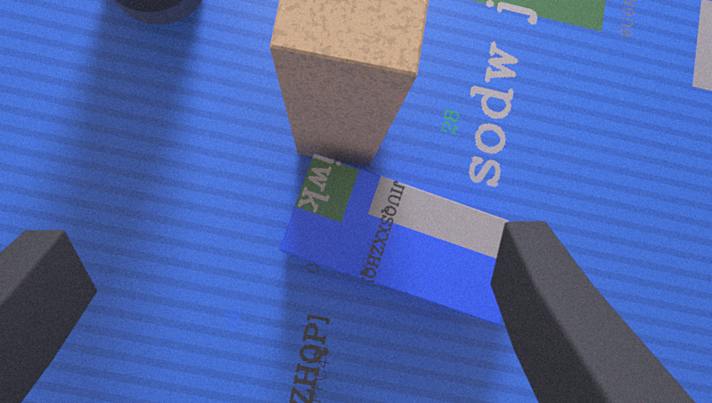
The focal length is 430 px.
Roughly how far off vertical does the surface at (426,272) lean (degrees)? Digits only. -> 90
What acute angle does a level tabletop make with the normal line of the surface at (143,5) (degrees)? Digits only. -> 0
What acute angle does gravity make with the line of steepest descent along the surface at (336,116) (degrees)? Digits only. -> 0
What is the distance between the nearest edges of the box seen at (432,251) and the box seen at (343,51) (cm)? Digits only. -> 0.6
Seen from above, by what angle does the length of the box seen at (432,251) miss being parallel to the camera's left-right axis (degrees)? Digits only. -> 19
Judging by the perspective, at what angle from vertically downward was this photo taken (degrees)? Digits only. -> 8
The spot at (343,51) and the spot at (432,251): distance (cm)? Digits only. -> 13.0
